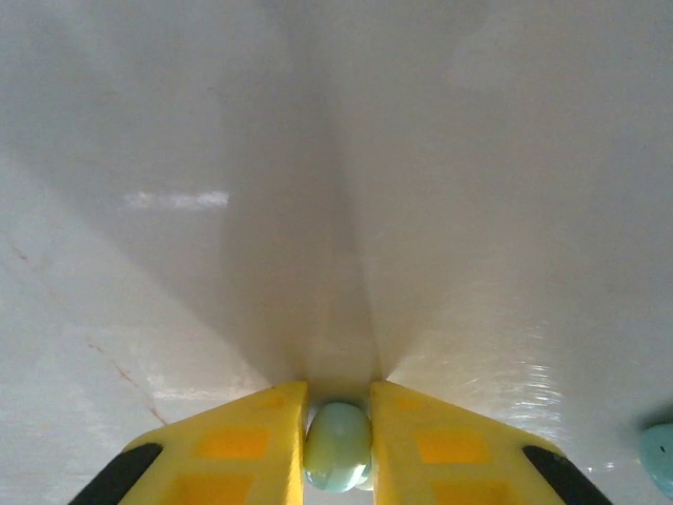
**Depth estimate for the pale teal earbud at (338, 444), please.
[A] 0.13 m
[B] 0.08 m**
B

**Measure how far the spot at (85, 109) and the pale teal earbud at (338, 444) are from each other.
[A] 0.15 m
[B] 0.07 m**
B

**How far does the camera sit from the spot at (151, 438)?
[A] 0.03 m
[B] 0.07 m**
B

**The spot at (85, 109): more than 0.032 m from the lens or not?
[A] Yes
[B] No**
A

**I want to know how far the spot at (100, 166) is from the spot at (62, 190).
[A] 0.02 m
[B] 0.03 m
[C] 0.01 m**
C

**What's the 3D distance the spot at (613, 279) to the spot at (151, 438)?
[A] 0.02 m
[B] 0.08 m
[C] 0.04 m
[D] 0.17 m**
B

**What's the depth to the spot at (342, 201)?
[A] 0.03 m
[B] 0.06 m
[C] 0.02 m**
B

**does the spot at (600, 18) sit further than 0.093 m away from the lens
[A] No
[B] Yes**
A

